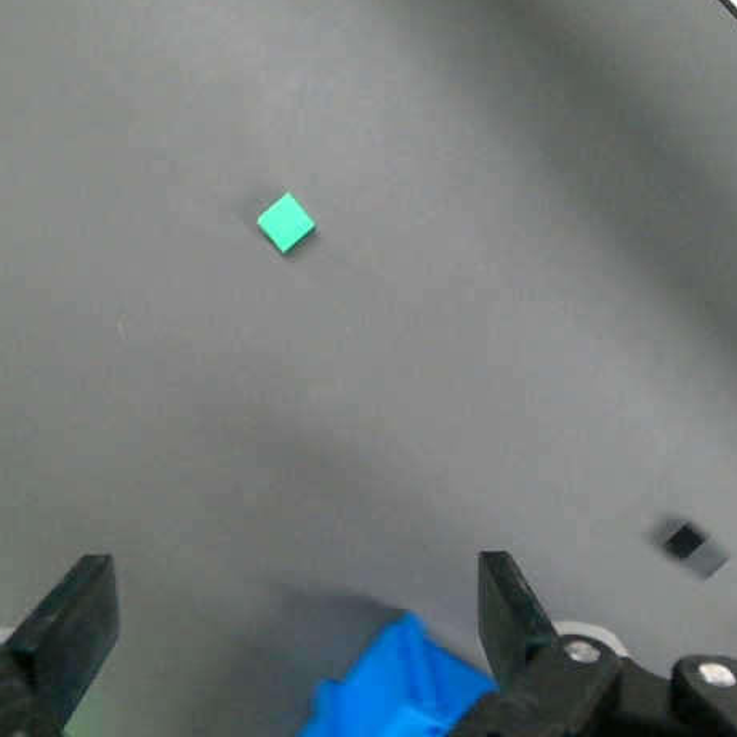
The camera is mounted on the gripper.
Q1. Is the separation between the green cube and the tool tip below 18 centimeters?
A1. No.

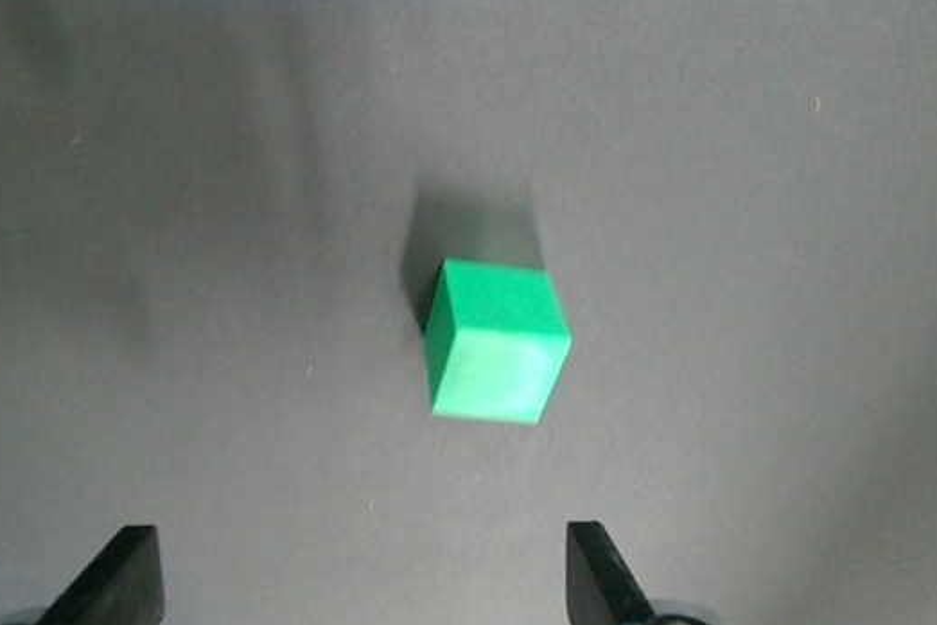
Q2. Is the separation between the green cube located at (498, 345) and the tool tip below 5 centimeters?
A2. No.

